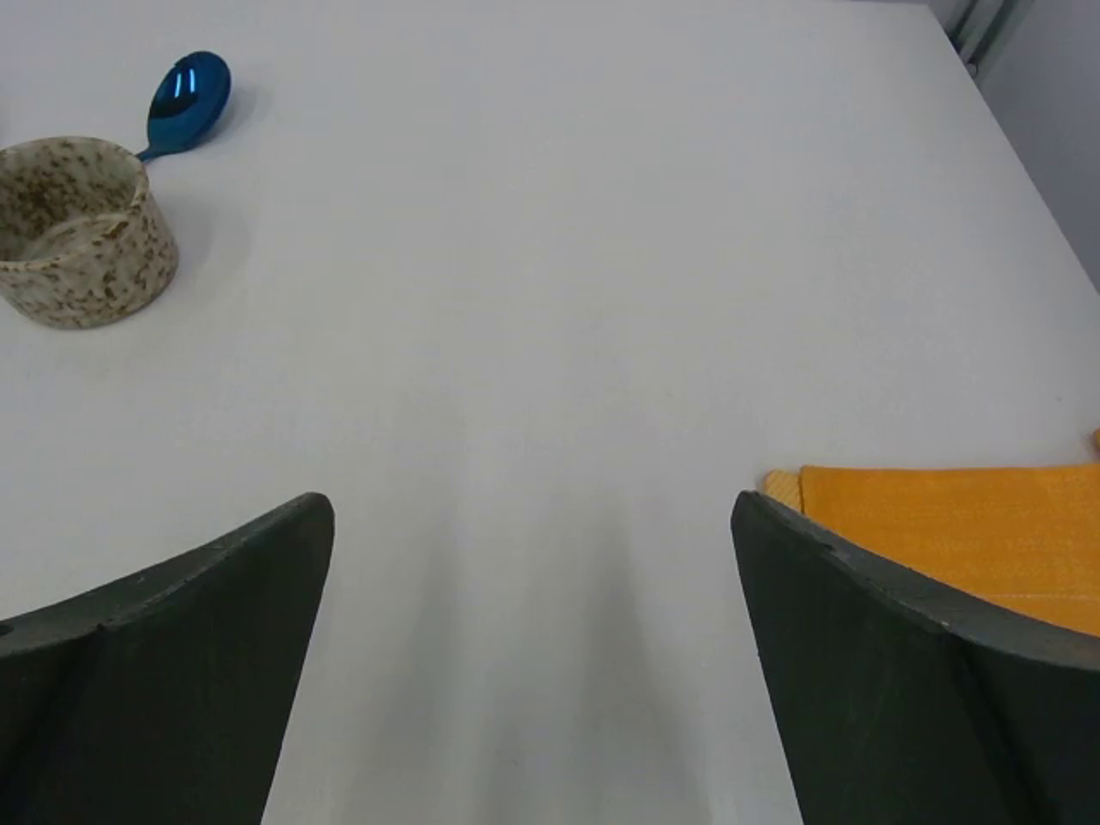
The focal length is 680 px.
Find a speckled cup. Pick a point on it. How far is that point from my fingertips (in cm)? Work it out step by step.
Where the fingertips would meet: pixel (533, 509), depth ~ 14.9 cm
Speckled cup: pixel (90, 253), depth ~ 24.7 cm
Forward = object depth - fingertip depth = 24.7 - 14.9 = 9.8 cm
Right of the fingertips ~ -16.7 cm
Down from the fingertips ~ -8.1 cm
Total distance = sqrt(forward**2 + right**2 + down**2) = sqrt(9.8**2 + (-16.7)**2 + (-8.1)**2) = 21.0 cm
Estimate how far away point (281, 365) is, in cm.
26.1
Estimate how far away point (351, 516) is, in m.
0.229
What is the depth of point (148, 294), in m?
0.274
